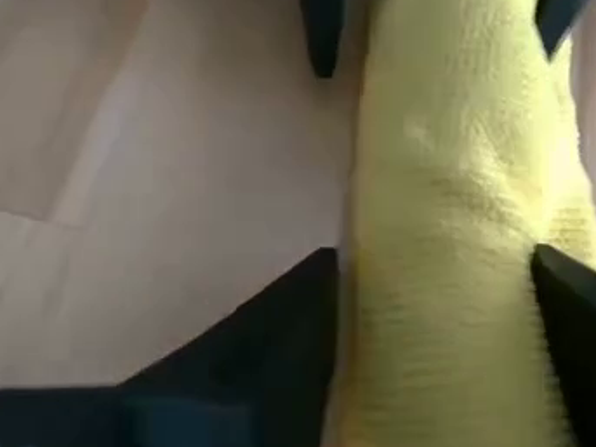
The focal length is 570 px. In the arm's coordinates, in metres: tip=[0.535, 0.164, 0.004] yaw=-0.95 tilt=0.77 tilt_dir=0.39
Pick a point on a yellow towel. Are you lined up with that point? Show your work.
Yellow towel: at (470, 183)
Where the gripper would land if it went straight down: (431, 270)
Gap right in the image ≈ 0.001 m
Gap up in the image ≈ 0.010 m
Image right, in the arm's axes = (cos(yaw), sin(yaw)) = (cos(-0.95), sin(-0.95)) = (0.582, -0.813)
Image up, in the arm's axes = (-sin(yaw), cos(yaw)) = (0.813, 0.582)
Move = gap right * image right + gap up * image up = 0.001 * (0.582, -0.813) + 0.010 * (0.813, 0.582) = (0.009, 0.005) m
Goal = tip + move = (0.535, 0.164) + (0.009, 0.005) = (0.544, 0.169) m
Distance to move = sqrt(0.009^2 + 0.005^2) = 0.010 m
Lined up (within 0.02 m)? 0.010 < 0.02, so yes
